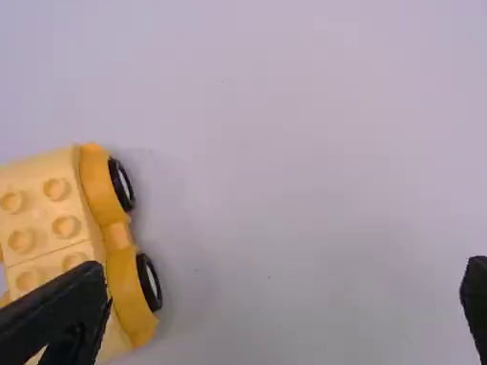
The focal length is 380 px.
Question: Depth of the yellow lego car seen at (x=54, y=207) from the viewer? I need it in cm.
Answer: About 15.1 centimeters.

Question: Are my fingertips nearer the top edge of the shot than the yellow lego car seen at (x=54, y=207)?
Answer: No.

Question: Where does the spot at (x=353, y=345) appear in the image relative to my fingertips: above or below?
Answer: The spot at (x=353, y=345) appears below the fingertips in the image.

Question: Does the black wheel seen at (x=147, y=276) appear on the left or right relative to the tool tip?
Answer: From what I can see, left.

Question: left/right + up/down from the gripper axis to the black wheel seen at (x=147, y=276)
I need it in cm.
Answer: It's 6.0 centimeters left and 5.0 centimeters down.

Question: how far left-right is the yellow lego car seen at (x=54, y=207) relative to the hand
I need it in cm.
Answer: Roughly 9.4 centimeters left.

